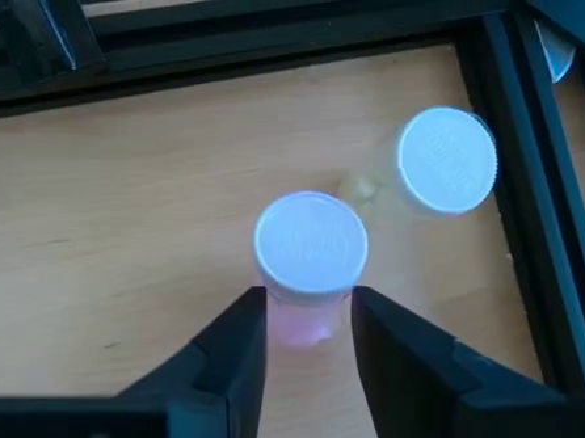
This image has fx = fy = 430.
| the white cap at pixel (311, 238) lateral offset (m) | 0.002 to the left |
